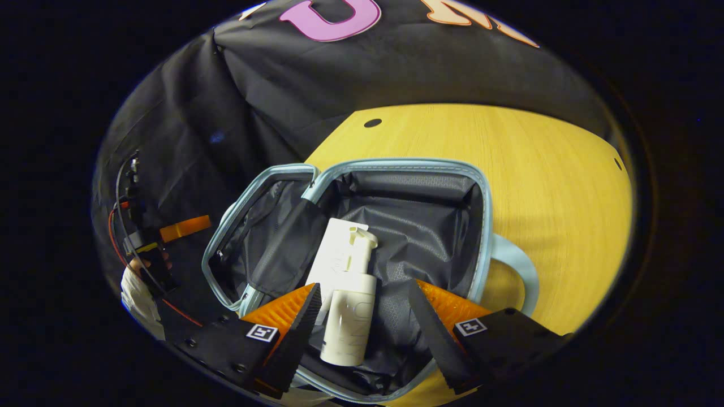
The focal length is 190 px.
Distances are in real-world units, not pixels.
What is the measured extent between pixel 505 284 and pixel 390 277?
15.0 centimetres

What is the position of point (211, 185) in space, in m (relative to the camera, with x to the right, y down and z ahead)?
(-0.645, -0.113, 0.564)

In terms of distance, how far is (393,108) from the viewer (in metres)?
0.471

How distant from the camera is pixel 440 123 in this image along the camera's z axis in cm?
35.7

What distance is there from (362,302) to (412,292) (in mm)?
57

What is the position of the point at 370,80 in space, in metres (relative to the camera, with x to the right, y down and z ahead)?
(0.020, -0.414, 0.394)

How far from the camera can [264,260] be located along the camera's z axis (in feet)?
0.662

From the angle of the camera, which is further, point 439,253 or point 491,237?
point 439,253

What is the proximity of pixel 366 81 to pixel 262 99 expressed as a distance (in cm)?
43.1

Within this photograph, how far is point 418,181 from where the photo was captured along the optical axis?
21.9cm

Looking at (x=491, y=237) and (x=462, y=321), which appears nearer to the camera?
(x=462, y=321)

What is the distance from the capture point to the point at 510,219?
197mm

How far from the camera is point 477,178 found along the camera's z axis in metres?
0.170

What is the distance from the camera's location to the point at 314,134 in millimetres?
656

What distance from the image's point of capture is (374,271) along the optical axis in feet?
0.708

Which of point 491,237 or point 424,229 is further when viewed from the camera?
point 424,229

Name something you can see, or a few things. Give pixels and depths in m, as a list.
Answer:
- wooden bench (509, 169): 0.236 m
- open suitcase (396, 215): 0.249 m
- white pump bottle (348, 316): 0.139 m

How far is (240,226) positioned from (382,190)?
1.076 feet
